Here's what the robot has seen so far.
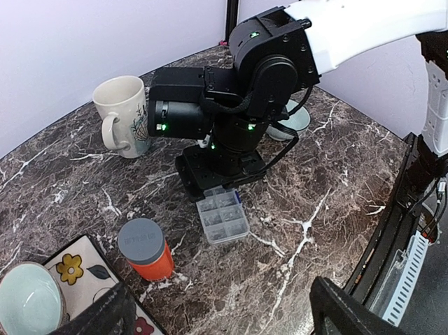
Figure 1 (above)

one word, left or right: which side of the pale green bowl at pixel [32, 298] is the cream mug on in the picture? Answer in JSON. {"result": "right"}
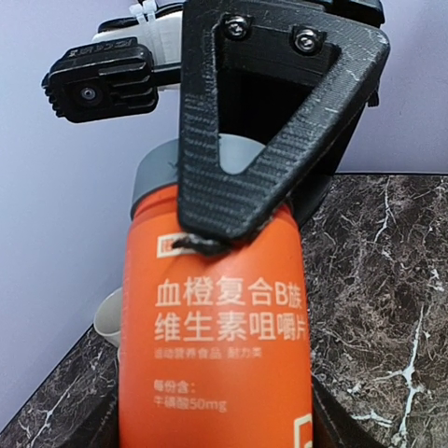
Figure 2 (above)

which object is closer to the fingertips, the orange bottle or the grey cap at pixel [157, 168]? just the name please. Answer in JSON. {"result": "orange bottle"}
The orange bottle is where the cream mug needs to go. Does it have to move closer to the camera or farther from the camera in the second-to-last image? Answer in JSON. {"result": "closer"}
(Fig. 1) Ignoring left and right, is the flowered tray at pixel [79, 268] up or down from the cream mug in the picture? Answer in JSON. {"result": "down"}
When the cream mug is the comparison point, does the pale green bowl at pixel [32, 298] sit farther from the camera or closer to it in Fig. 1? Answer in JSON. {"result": "closer"}
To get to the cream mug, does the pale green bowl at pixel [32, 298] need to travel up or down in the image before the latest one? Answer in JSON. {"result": "up"}
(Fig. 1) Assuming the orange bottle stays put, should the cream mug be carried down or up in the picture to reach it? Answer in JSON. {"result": "down"}
